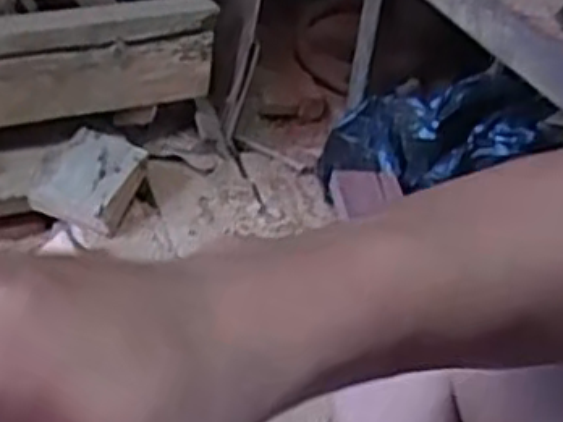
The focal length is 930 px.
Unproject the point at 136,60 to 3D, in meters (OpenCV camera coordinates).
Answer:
(-0.160, -0.166, 1.021)

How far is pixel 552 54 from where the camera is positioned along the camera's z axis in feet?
2.450

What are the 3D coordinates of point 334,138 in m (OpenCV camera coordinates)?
(0.059, -0.083, 1.067)

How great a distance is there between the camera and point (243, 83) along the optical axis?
3.439 ft

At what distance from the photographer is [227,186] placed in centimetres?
102.9

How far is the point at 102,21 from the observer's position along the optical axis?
97.6 cm

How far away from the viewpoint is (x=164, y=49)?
3.369 feet

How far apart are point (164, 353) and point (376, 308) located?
0.071 metres

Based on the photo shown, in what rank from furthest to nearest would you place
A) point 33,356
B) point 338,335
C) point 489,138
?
1. point 489,138
2. point 338,335
3. point 33,356

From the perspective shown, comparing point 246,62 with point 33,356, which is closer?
point 33,356

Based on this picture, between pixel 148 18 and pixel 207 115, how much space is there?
0.161 m

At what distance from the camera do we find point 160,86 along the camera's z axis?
105.4cm

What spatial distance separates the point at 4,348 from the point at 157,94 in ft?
3.008

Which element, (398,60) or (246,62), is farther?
(398,60)

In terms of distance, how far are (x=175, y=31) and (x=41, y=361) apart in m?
0.882

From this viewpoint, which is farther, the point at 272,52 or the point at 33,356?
the point at 272,52

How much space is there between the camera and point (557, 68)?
72.9cm

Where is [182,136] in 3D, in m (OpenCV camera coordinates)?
(-0.117, -0.088, 1.095)

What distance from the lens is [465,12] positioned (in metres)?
0.823

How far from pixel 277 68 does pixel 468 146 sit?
0.307m

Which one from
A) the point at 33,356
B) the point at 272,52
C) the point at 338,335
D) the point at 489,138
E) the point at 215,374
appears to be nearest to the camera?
the point at 33,356

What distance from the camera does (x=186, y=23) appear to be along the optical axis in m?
1.014

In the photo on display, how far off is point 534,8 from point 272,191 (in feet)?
1.159
